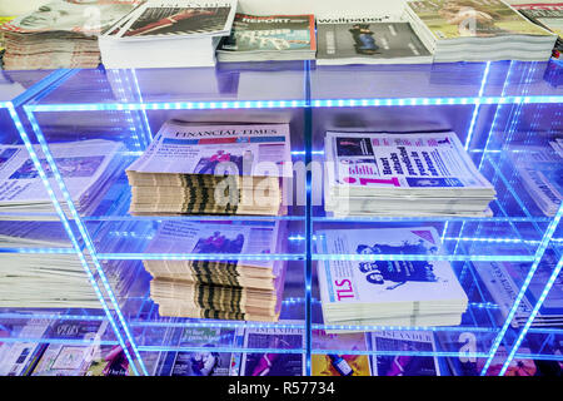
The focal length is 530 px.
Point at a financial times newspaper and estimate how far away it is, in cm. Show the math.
Pixel: (218, 151)
Edge pixels: (128, 168), (289, 149)
Apparent size = sqrt((289 - 128)**2 + (168 - 149)**2) = 162 px
Actual size ~ 34.7 cm
Depth = focal length * actual size / apparent size = 530 * 34.7 / 162 = 113.5 cm
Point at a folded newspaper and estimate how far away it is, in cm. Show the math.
Pixel: (403, 176)
Edge pixels: (327, 168), (492, 186)
Apparent size = sqrt((492 - 327)**2 + (186 - 168)**2) = 166 px
Actual size ~ 33.8 cm
Depth = focal length * actual size / apparent size = 530 * 33.8 / 166 = 107.9 cm
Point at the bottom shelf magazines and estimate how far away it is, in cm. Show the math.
Pixel: (274, 359)
Edge pixels: (243, 355), (303, 350)
Apparent size = sqrt((303 - 243)**2 + (355 - 350)**2) = 60 px
Actual size ~ 16.8 cm
Depth = focal length * actual size / apparent size = 530 * 16.8 / 60 = 148.4 cm
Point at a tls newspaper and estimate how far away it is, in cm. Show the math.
Pixel: (384, 271)
Edge pixels: (319, 263), (454, 275)
Apparent size = sqrt((454 - 319)**2 + (275 - 263)**2) = 136 px
Actual size ~ 33.1 cm
Depth = focal length * actual size / apparent size = 530 * 33.1 / 136 = 129.0 cm
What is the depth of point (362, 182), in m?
1.055
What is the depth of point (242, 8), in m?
1.211
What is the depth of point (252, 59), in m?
1.064
